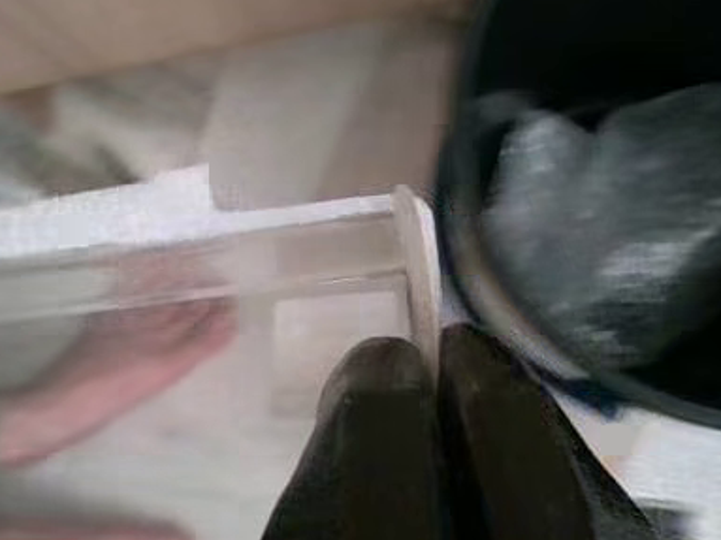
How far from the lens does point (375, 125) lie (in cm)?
66.9

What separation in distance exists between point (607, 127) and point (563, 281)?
5.55 inches

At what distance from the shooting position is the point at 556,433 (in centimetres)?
6.9

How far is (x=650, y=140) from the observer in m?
0.558

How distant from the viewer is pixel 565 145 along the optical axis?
572 mm

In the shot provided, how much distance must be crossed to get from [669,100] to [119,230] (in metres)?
0.520

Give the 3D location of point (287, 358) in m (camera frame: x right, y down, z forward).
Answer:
(-0.012, 0.015, 0.127)

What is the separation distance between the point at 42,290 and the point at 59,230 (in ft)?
0.036

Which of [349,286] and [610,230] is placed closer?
[349,286]

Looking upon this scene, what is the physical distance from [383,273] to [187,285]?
0.033 m

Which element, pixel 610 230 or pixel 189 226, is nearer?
pixel 189 226

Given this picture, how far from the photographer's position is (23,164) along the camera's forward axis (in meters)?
0.728

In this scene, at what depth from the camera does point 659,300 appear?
1.607 feet

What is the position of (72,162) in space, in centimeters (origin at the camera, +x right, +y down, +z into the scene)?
(-26.7, -9.9, 71.5)

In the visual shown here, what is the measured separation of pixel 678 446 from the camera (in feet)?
1.952

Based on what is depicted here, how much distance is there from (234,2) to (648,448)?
46.1cm

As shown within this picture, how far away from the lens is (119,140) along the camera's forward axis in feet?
2.318

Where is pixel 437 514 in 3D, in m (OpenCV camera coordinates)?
(0.006, 0.019, 0.060)

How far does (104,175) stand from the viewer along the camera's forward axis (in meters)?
0.706
